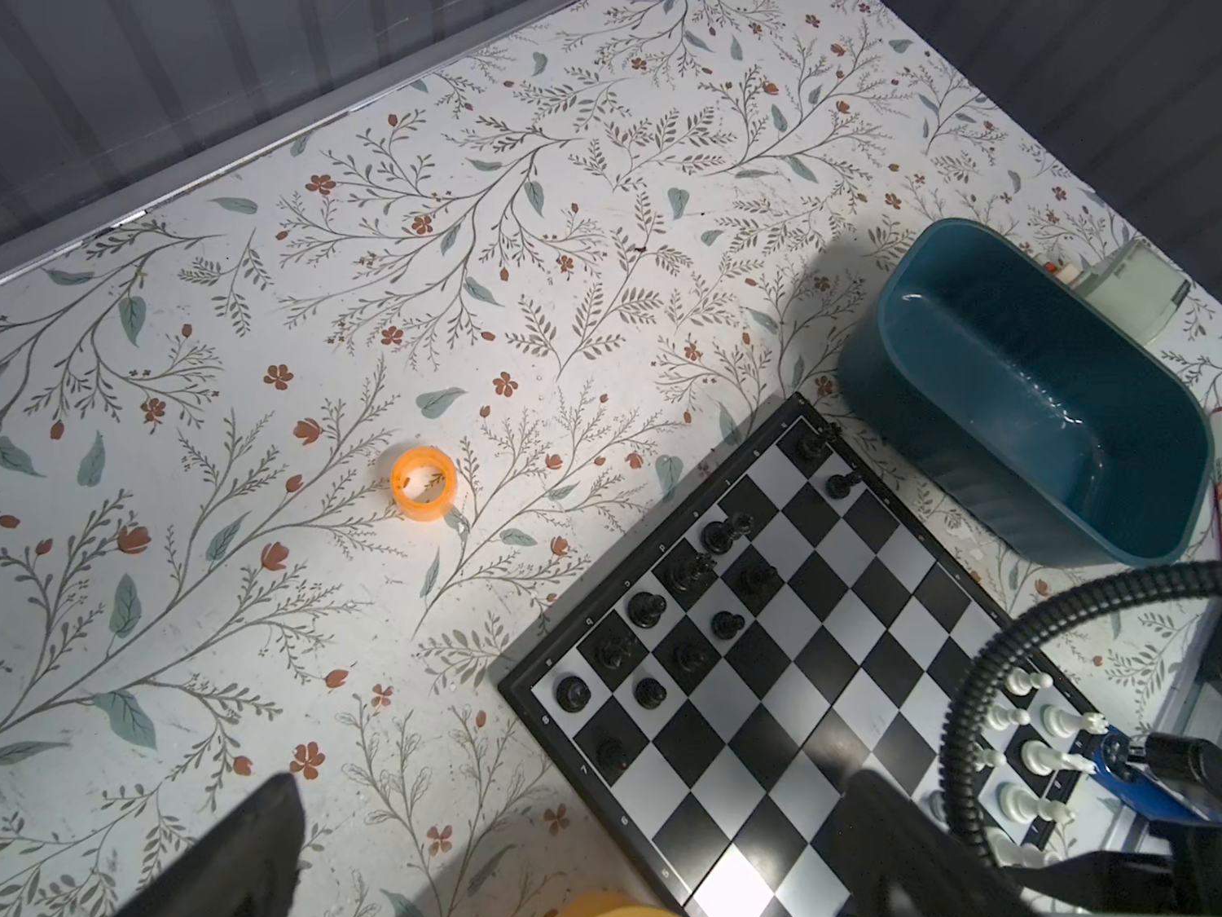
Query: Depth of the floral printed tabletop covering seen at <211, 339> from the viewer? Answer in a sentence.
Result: The depth is 35 cm.
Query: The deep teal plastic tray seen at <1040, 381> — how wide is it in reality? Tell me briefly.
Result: 17 cm or so.
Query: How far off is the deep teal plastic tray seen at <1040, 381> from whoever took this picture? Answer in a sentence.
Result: The camera is 45 cm from the deep teal plastic tray seen at <1040, 381>.
